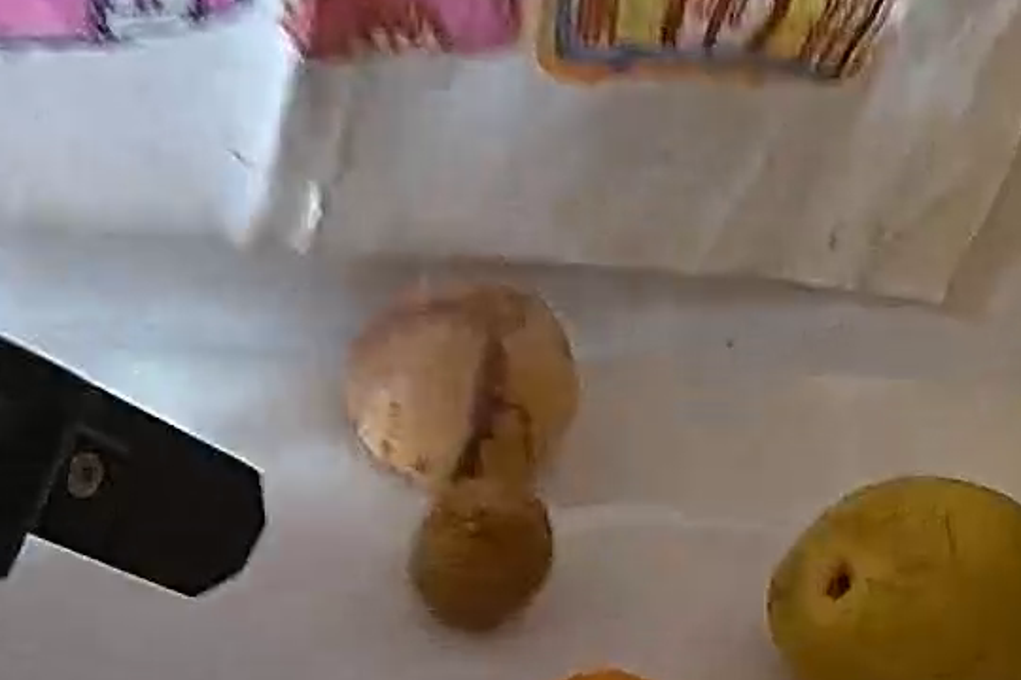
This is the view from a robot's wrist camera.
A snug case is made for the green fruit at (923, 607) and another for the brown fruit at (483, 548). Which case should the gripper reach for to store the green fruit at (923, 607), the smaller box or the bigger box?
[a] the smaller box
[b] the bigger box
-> b
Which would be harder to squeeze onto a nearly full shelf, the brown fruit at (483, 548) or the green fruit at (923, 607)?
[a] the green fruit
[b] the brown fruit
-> a
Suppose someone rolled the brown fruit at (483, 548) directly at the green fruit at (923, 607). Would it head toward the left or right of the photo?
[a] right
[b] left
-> a
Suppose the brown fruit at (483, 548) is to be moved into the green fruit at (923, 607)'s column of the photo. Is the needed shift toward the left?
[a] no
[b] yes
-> a
